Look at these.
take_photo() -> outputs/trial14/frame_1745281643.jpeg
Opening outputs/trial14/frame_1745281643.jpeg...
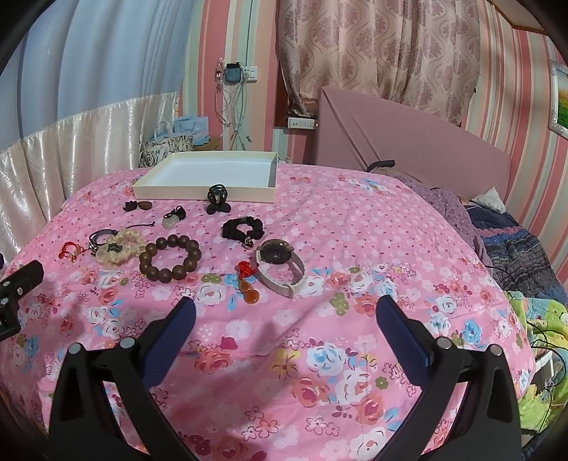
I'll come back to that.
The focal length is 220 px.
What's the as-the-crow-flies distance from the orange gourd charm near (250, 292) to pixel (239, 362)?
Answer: 8.8 cm
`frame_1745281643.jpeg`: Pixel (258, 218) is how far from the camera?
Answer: 36.4 cm
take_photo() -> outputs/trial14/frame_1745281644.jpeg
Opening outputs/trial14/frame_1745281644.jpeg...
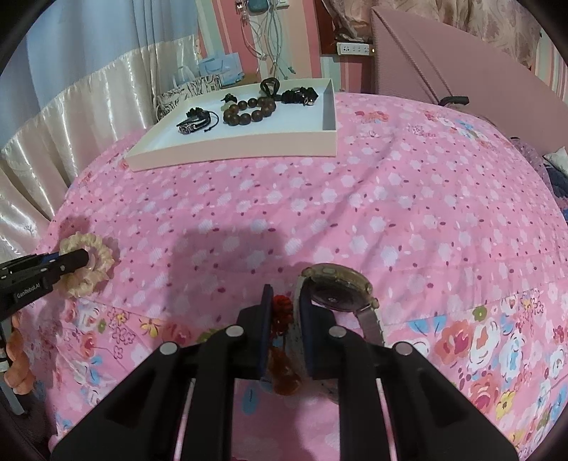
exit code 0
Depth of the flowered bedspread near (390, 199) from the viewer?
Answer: 18.5 cm
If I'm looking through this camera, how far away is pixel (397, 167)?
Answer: 20.9 cm
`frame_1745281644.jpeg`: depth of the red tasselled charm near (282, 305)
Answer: 10.4 cm
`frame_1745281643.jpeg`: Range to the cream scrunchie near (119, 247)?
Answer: 27.1 cm
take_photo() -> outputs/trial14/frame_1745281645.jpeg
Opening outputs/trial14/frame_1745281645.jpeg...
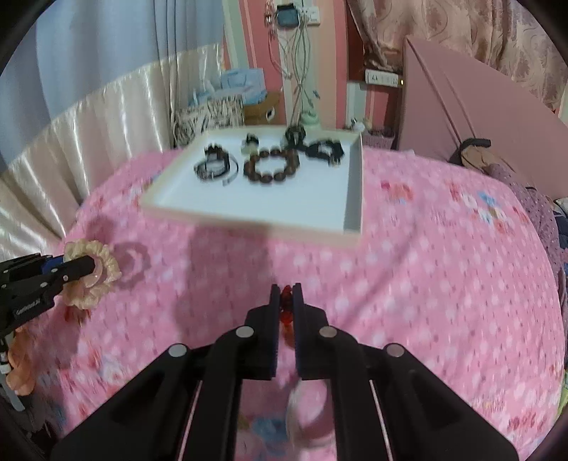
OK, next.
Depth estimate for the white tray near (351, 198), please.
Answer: 29.2 cm
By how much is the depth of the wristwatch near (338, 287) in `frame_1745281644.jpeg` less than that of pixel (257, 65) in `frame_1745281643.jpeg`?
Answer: 80.6 cm
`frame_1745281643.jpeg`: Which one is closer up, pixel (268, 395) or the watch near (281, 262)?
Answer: pixel (268, 395)
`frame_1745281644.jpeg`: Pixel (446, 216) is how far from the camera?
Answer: 16.3 cm
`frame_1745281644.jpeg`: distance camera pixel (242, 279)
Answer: 15.9 cm
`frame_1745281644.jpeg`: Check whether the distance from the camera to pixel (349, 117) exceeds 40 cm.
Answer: nope
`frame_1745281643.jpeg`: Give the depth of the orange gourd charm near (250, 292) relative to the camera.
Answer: 25.0 cm
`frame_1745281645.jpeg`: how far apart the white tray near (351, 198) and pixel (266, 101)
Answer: 68.8 cm
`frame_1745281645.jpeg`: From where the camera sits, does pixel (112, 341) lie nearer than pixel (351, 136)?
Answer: yep
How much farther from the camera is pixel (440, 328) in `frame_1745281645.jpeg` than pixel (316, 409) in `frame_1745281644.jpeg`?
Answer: 7.2 cm
